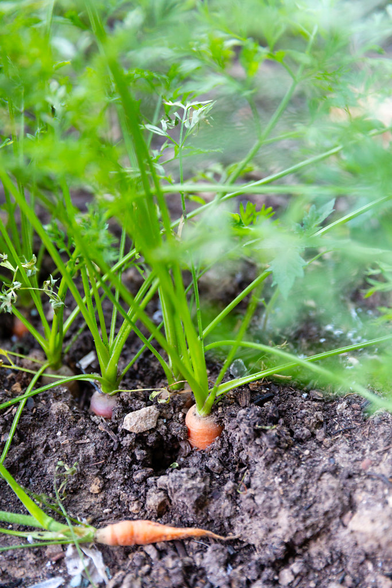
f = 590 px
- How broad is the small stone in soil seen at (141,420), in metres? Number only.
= 0.016
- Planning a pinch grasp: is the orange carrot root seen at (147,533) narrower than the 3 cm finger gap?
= Yes
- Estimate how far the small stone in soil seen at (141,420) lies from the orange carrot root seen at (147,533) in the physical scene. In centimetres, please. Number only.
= 8.3
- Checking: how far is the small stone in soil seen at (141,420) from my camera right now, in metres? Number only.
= 0.441
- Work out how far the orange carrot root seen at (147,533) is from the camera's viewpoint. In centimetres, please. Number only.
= 38.8
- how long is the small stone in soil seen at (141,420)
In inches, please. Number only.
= 1.1
